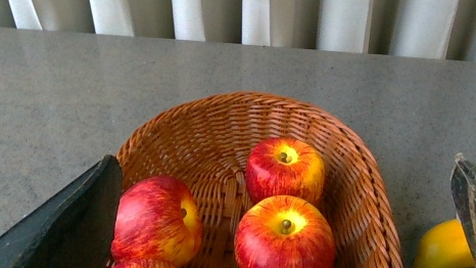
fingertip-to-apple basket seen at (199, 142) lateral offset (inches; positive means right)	-2.2
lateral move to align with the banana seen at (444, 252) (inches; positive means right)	+6.1
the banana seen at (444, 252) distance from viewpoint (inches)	13.0
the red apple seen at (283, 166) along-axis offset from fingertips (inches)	7.0
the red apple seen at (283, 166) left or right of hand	right
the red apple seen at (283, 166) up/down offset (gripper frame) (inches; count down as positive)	+6.1
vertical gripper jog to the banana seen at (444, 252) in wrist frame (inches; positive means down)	+8.5
